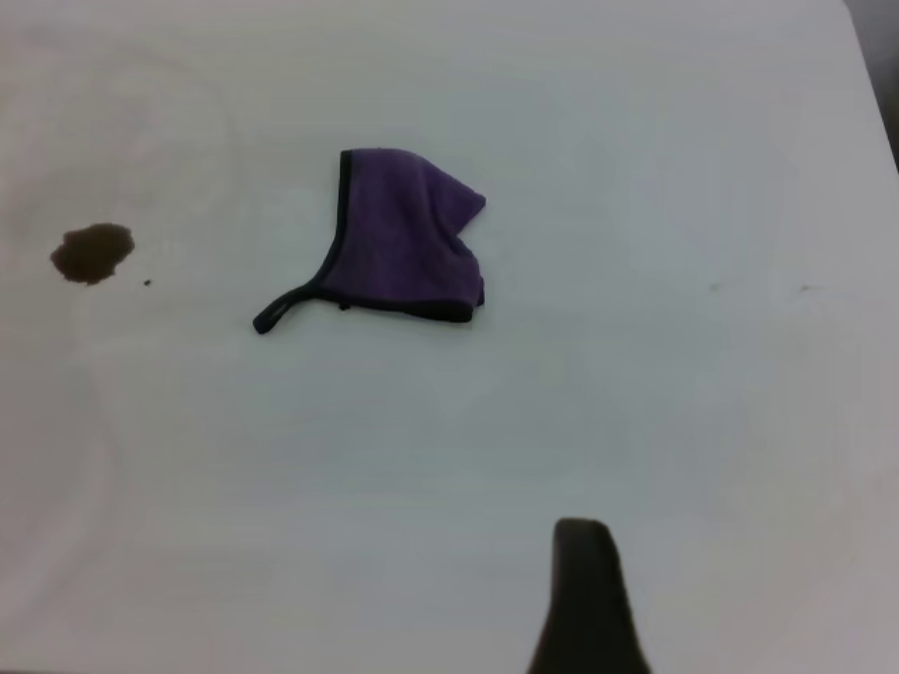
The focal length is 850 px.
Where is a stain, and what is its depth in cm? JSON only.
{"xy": [93, 253], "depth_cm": 58.3}
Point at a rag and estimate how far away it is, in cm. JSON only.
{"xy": [405, 239], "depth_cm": 58.2}
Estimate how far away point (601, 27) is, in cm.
70.4
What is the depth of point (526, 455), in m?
0.506
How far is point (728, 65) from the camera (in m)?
0.681
